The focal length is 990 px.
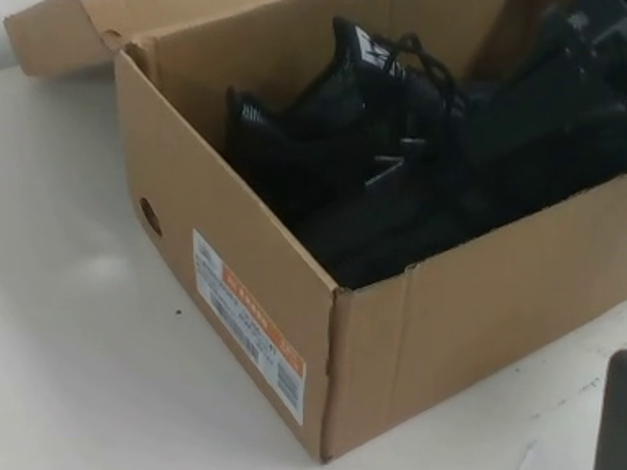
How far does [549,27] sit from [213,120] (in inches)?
9.08

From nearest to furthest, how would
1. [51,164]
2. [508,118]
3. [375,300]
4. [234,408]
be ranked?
[375,300] < [508,118] < [234,408] < [51,164]

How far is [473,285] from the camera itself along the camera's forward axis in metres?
0.458

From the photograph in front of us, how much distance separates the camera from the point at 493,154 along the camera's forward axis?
486mm

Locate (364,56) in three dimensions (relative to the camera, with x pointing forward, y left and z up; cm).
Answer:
(54.8, -2.8, 9.9)

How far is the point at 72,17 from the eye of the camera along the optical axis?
55.2 cm

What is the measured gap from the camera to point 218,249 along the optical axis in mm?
499

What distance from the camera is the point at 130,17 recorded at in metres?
0.732

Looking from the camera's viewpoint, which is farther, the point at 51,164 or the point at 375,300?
the point at 51,164

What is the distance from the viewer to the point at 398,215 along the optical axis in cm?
50.2

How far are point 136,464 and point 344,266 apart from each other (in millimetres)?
141

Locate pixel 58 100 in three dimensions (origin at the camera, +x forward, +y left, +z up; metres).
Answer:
(0.705, 0.181, 0.096)

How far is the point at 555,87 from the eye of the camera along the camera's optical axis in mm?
442

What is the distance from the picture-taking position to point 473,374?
0.524 meters

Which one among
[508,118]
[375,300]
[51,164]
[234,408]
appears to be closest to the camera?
[375,300]

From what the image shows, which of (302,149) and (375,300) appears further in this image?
(302,149)

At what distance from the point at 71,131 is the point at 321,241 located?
25.6 centimetres

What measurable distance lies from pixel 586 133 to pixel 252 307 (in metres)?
0.196

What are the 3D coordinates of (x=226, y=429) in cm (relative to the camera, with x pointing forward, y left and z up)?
(50.7, 4.4, -9.9)

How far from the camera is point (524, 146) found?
48.0cm

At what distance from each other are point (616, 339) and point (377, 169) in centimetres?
16.5

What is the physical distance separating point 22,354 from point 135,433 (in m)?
0.083

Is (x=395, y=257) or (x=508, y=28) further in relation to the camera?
(x=508, y=28)
